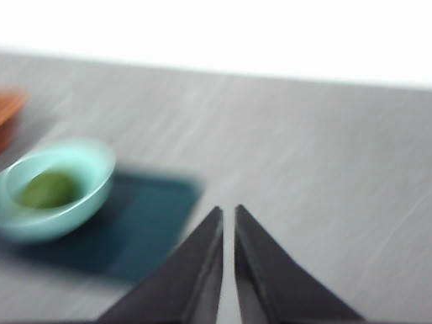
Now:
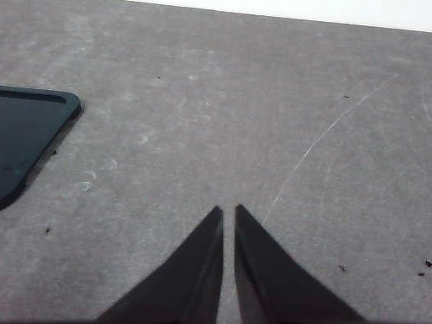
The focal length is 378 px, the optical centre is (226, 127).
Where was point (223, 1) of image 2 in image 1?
[307, 66]
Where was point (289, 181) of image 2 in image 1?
[365, 267]
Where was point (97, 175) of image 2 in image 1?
hidden
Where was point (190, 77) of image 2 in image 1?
[280, 153]
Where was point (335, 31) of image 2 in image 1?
[415, 94]
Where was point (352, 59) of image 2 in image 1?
[430, 129]
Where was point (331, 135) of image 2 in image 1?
[404, 219]
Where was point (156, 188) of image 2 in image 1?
hidden
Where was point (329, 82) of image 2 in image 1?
[406, 159]
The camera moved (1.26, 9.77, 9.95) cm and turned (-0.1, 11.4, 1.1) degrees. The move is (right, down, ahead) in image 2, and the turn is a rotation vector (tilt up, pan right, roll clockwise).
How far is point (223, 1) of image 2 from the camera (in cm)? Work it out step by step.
In image 1: (307, 66)
Lens distortion: small
Without the rotation = (307, 66) rotated by (0.1, -11.4, -1.1) degrees = (229, 66)
Parallax in y = 66 - 1 = 65 px
Pixels from centre = 66 - 127 = -61 px
Depth = (focal length * move down - pixels from centre * move ahead) / parallax = (378 * 9.77 - (-61) * 9.95) / 65 = (3693.06 - (-606.95)) / 65 = 4300.01 / 65 = 66.2 cm
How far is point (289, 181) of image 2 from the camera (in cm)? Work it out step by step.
In image 1: (365, 267)
Lens distortion: small
Without the rotation = (365, 267) rotated by (0.1, -11.4, -1.1) degrees = (287, 257)
Parallax in y = 257 - 181 = 76 px
Pixels from centre = 257 - 127 = 130 px
Depth = (focal length * move down - pixels from centre * move ahead) / parallax = (378 * 9.77 - 130 * 9.95) / 76 = (3693.06 - 1293.5) / 76 = 2399.56 / 76 = 31.6 cm
